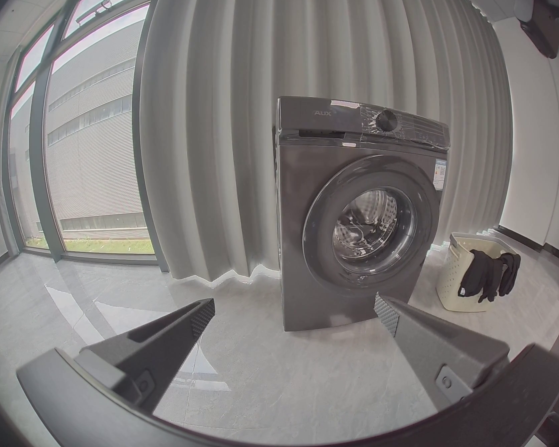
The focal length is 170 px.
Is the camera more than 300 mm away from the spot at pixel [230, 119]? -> Yes.
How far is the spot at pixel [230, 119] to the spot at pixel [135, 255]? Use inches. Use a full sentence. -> The real-world distance between the spot at pixel [230, 119] and the spot at pixel [135, 255] is approximately 49.9 in.
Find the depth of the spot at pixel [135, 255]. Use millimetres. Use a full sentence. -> The spot at pixel [135, 255] has a depth from the camera of 1154 mm.
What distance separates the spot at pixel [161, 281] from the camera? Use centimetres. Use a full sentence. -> The z-distance from the camera to the spot at pixel [161, 281] is 97.8 cm.
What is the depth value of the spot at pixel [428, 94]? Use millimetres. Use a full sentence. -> From the viewpoint of this photo, the spot at pixel [428, 94] is 691 mm away.
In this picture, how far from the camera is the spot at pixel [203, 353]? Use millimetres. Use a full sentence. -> From the viewpoint of this photo, the spot at pixel [203, 353] is 573 mm away.
